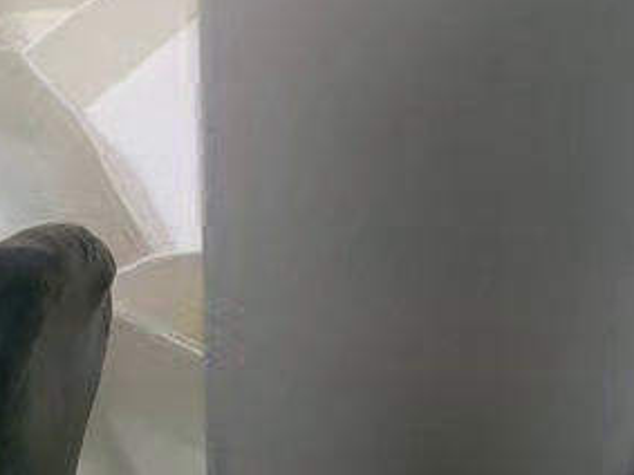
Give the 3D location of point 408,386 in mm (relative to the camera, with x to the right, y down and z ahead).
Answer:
(6, 10, 66)

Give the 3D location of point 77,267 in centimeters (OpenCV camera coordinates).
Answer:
(-2.3, 0.3, 8.7)

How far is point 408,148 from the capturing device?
0.198ft

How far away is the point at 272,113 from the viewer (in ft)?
0.204

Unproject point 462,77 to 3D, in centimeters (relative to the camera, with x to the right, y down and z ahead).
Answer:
(0.9, -1.0, 5.6)

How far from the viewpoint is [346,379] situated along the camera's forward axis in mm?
67

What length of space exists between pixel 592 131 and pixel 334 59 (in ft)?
0.054

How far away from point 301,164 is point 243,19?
0.011 meters

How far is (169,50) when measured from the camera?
0.301 m

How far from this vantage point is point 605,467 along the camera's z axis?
0.070 m

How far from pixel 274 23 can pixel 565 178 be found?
0.069 feet

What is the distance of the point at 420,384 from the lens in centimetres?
6.6

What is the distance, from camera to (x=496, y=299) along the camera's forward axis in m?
0.064

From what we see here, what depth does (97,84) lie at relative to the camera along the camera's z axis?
0.279 m

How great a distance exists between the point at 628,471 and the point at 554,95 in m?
0.033

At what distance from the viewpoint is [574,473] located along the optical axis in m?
0.069
